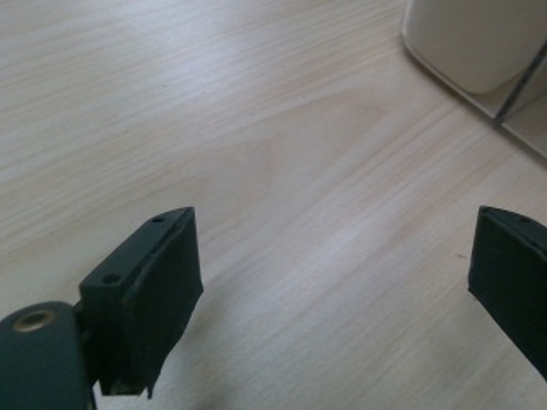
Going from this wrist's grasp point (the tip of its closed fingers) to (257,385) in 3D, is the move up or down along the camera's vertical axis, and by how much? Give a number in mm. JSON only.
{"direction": "down", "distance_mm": 44}

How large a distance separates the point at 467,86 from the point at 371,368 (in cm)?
12.8

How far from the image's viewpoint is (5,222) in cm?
13.4

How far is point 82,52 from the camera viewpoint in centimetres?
18.2

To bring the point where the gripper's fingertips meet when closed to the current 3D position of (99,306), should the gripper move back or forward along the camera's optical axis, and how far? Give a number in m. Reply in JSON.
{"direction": "back", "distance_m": 0.048}

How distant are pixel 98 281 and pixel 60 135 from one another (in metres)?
0.113

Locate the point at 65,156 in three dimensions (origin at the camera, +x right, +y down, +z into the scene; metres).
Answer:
(-0.080, -0.019, 0.149)

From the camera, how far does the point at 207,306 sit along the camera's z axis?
0.118 m

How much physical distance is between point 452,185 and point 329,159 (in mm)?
49

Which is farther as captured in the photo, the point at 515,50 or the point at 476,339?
the point at 515,50

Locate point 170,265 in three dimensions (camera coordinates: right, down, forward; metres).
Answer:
(-0.022, 0.013, 0.079)

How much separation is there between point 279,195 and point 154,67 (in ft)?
0.300

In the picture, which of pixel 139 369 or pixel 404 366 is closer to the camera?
pixel 139 369

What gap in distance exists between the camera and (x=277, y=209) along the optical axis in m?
0.136

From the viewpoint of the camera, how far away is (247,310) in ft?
0.384

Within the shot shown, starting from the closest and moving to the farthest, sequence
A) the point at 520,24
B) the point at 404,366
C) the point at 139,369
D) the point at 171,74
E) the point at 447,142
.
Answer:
1. the point at 139,369
2. the point at 404,366
3. the point at 520,24
4. the point at 447,142
5. the point at 171,74

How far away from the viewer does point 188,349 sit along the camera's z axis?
111 millimetres

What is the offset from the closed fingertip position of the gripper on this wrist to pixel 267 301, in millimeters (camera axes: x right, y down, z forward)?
(-19, 23, 5)

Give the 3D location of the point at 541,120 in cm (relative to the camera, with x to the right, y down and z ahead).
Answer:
(11.9, -3.8, 15.6)

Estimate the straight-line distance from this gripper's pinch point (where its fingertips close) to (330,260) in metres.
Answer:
0.017

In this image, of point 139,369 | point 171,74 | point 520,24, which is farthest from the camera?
point 171,74

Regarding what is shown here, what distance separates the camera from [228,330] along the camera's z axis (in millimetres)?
114

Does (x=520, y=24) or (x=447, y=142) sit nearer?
(x=520, y=24)

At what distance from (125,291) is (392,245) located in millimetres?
91

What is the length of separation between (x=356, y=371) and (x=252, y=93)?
0.121 metres

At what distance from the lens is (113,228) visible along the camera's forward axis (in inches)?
5.22

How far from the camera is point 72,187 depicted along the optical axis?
14.2cm
